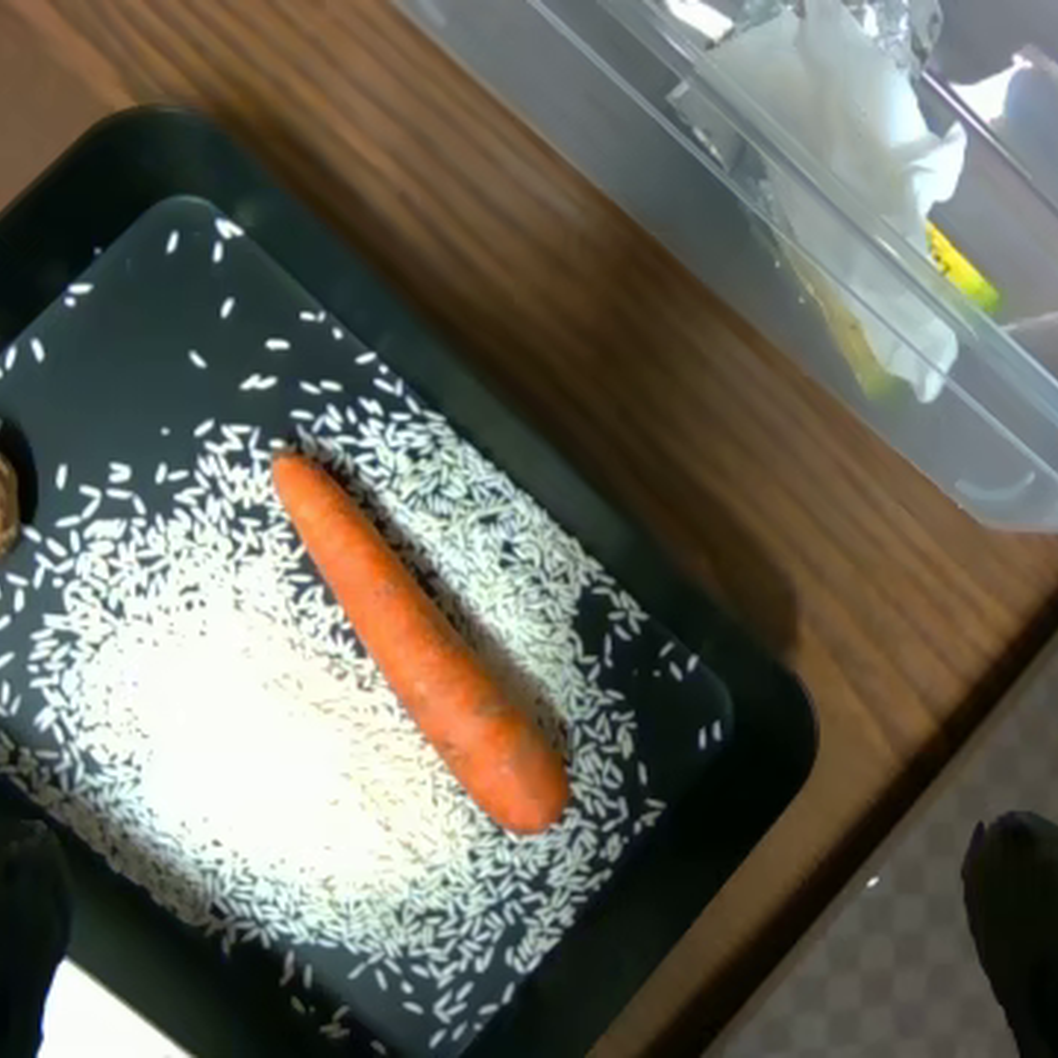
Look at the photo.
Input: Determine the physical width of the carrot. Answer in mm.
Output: ~23 mm
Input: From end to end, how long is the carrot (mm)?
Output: ~136 mm
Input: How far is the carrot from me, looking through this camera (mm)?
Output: ~277 mm
